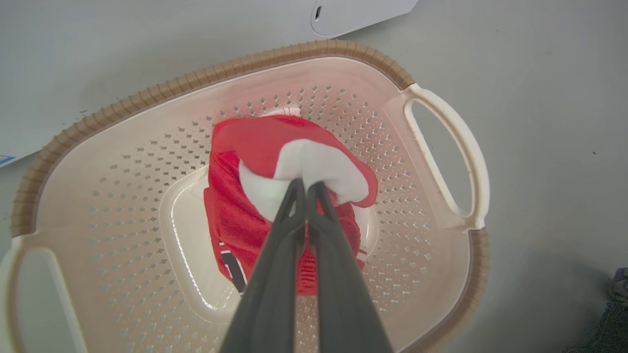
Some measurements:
Could you estimate how far the point at (536, 247) is from the camera? Measure in cm. Format: JSON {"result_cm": 33}
Of the point at (271, 76) and the point at (425, 268), which has the smaller depth? Format: JSON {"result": "point at (271, 76)"}
Which is nearer to us in this shot, the point at (127, 339) or the point at (197, 254)? Format: JSON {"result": "point at (127, 339)"}
Depth of the point at (97, 207) from the viewer? Measure in cm. Format: JSON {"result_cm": 19}
